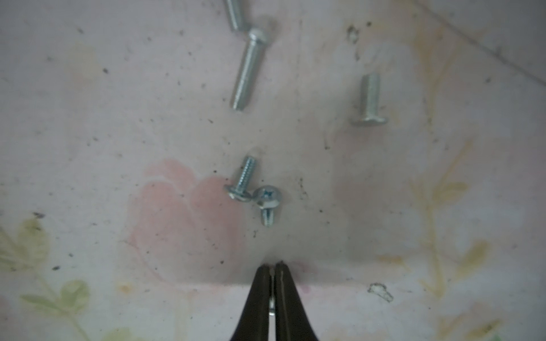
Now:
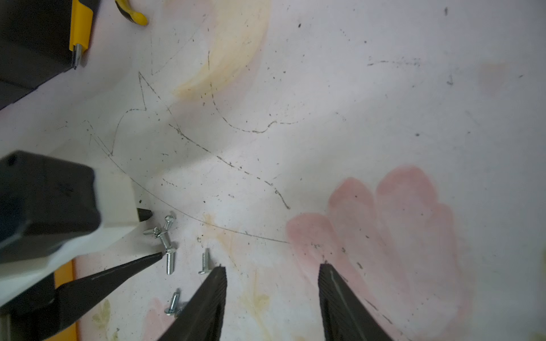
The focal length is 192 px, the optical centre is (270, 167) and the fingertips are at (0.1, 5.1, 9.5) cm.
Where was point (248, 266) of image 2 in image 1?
[457, 129]
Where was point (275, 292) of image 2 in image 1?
[484, 182]
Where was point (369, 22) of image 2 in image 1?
out of view
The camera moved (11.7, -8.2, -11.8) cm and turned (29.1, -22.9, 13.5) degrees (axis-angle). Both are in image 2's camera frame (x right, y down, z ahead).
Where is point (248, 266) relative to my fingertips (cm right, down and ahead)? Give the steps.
Same point in image 1: (457, 129)
Lens distortion: small
Without the rotation = (457, 129) rotated by (-29.1, 22.9, -13.5) degrees = (680, 150)
Shift in x = 680 - 248 = 432 px
Pixels from centre = 680 - 270 = 410 px
Depth = (focal length * move right - pixels from centre * move ahead) / shift = (192 * 11.7 - 410 * (-11.8)) / 432 = (2246.4 - (-4838)) / 432 = 7084.4 / 432 = 16.4 cm
Right of the camera: about -1.8 cm
Down from the camera: about 8.0 cm
From the fingertips = (right, down, depth) - fingertips = (-1.8, 8.0, 16.4) - (0.1, 5.1, 9.5) = (-1.9, 2.9, 6.9) cm
Between the fingers? no
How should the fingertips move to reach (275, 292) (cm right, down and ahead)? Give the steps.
Same point in image 1: (484, 182)
Lens distortion: small
Without the rotation = (484, 182) rotated by (-29.1, 22.9, -13.5) degrees = (939, 232)
Shift in x = 939 - 275 = 664 px
Pixels from centre = 939 - 270 = 669 px
Depth = (focal length * move right - pixels from centre * move ahead) / shift = (192 * 11.7 - 669 * (-11.8)) / 664 = (2246.4 - (-7894.2)) / 664 = 10140.6 / 664 = 15.3 cm
Right of the camera: about 0.5 cm
Down from the camera: about 9.4 cm
From the fingertips = (right, down, depth) - fingertips = (0.5, 9.4, 15.3) - (0.1, 5.1, 9.5) = (0.4, 4.3, 5.8) cm
Between the fingers? no
